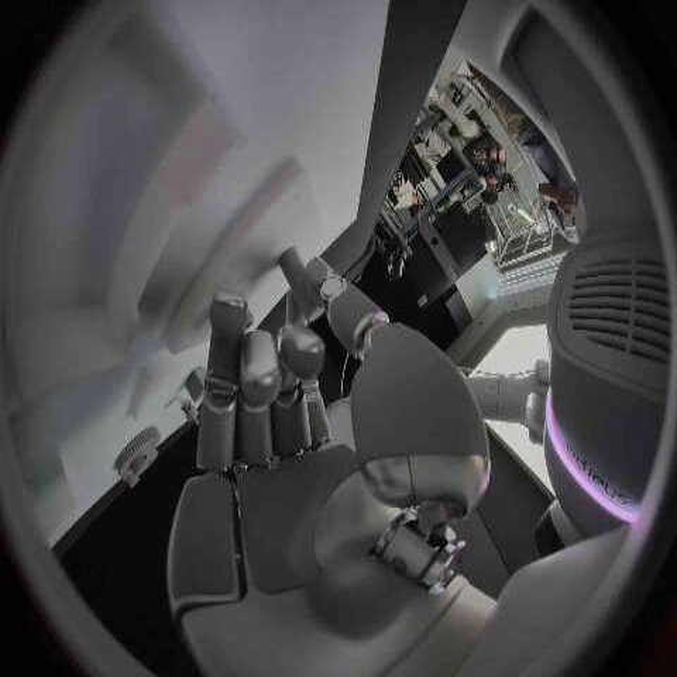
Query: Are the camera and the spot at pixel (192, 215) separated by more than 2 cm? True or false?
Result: true
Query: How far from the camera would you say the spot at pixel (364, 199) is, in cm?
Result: 18.7 cm
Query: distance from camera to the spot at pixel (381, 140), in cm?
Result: 10.6 cm
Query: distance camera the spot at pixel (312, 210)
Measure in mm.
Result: 114 mm
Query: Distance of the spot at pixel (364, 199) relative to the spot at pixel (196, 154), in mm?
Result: 188 mm
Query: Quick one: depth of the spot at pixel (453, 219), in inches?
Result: 33.5 in
